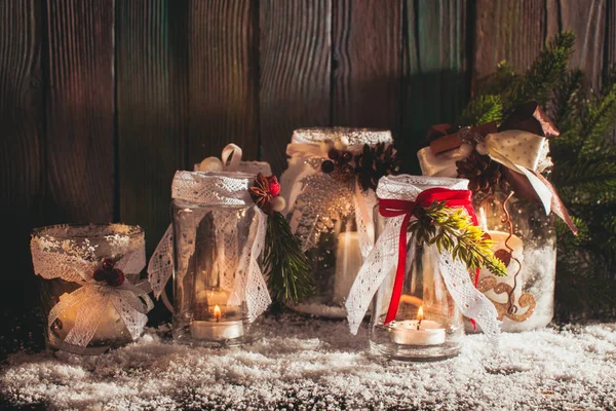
(1) Determine whether the red ribbon at (408, 213) is positioned farther from the camera than the point at (8, 106).
Solution: Nope
(2) Distance from camera: which is greater, the point at (175, 34) or the burlap bow at (503, 150)? Answer in a sentence.
Solution: The point at (175, 34) is further away.
(3) Depth to the glass candle jar at (331, 210), please. Report lengths in cm. Tell me briefly.
Solution: About 93.9 cm.
(4) Work out how far the point at (369, 57) is from the camera's viewpoint. Report lengths in cm. Answer in a sentence.
Solution: That's 101.9 cm.
(5) Range to the point at (106, 104) in cm? Tell me briefly.
Solution: Approximately 100.1 cm.
(6) Tell me how far it is between the red ribbon at (408, 213) and the point at (106, 104). Report lengths in cm. Tell me briefly.
Solution: ~31.7 cm
(7) What is the Euclidean distance between the burlap bow at (503, 150) and the glass candle jar at (331, 210) in cm? Tell me briefly.
Solution: About 15.1 cm.
